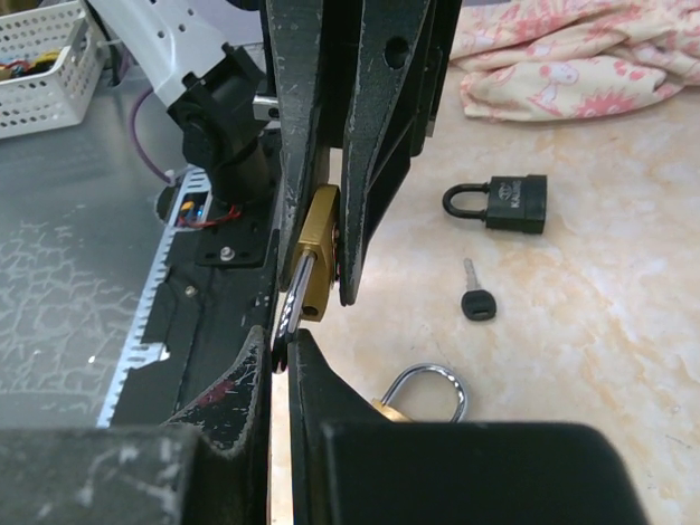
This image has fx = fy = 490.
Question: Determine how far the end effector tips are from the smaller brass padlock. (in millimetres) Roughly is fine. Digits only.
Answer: 249

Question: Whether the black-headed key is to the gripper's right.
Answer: yep

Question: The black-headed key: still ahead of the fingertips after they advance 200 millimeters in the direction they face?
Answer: nope

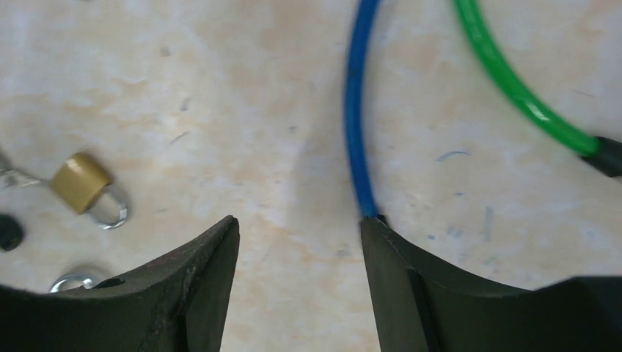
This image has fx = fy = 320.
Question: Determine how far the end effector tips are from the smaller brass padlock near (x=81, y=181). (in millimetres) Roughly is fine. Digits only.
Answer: 182

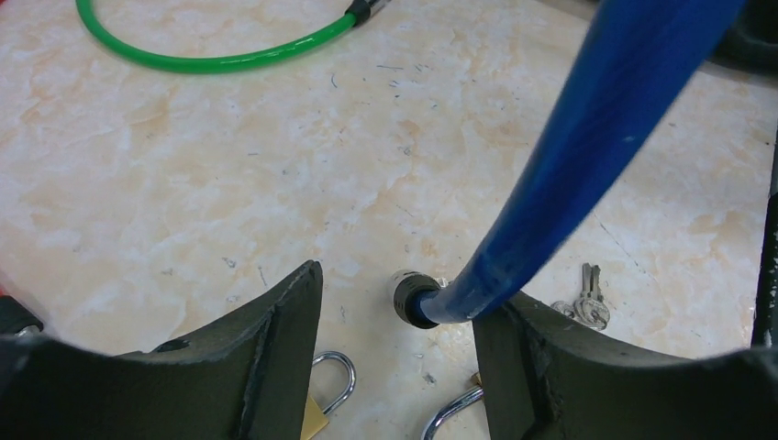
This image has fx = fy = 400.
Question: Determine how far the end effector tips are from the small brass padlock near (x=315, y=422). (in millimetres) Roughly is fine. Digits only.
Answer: 109

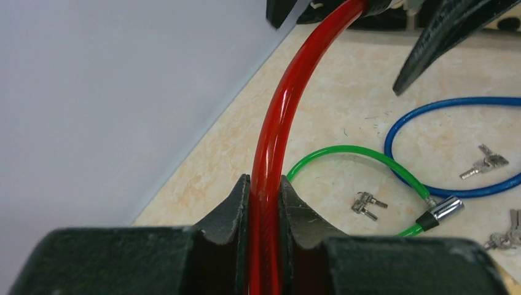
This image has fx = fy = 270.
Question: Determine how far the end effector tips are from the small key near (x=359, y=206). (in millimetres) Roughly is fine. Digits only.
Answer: 300

